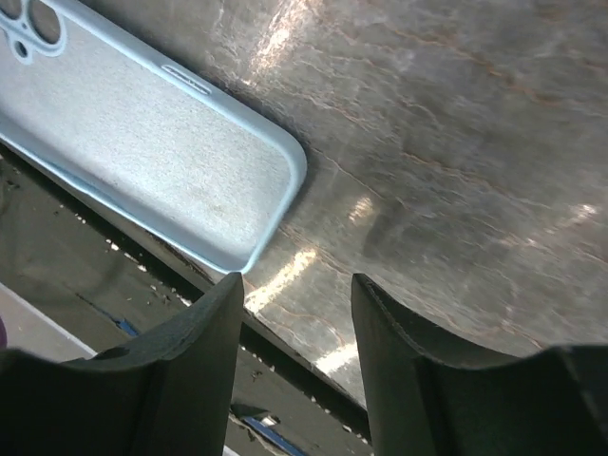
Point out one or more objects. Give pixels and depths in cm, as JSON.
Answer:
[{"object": "empty light blue phone case", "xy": [143, 142], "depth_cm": 16.2}]

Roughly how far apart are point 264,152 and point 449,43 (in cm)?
7.3

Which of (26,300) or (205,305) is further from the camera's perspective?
(26,300)

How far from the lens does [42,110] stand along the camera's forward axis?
0.560 ft

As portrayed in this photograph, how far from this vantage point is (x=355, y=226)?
0.15m

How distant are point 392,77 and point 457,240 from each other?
6.5 cm

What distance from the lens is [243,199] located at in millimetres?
161

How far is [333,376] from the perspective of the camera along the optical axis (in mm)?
209

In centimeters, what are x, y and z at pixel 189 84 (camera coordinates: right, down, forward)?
(-4.0, -5.1, 13.1)

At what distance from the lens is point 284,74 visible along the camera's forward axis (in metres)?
0.13

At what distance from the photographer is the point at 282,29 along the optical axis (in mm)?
120

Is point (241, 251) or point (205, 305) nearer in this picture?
point (205, 305)

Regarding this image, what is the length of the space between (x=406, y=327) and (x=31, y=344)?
0.34 metres

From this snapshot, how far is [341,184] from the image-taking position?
0.469ft

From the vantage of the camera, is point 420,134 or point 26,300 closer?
point 420,134

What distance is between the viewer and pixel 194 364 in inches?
3.05

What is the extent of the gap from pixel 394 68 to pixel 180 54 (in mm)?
77

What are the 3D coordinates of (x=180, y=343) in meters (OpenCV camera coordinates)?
(-0.026, 0.025, 0.079)
